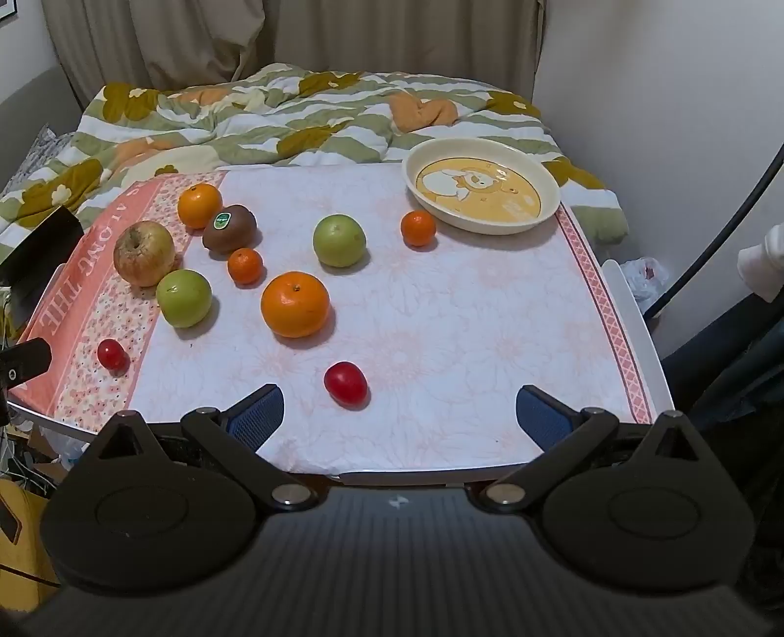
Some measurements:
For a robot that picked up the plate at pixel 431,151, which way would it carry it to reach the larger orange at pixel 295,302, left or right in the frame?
left
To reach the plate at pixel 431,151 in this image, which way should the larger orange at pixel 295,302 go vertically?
up
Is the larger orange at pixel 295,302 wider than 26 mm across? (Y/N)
Y
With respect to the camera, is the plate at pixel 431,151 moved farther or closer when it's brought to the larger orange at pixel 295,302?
closer
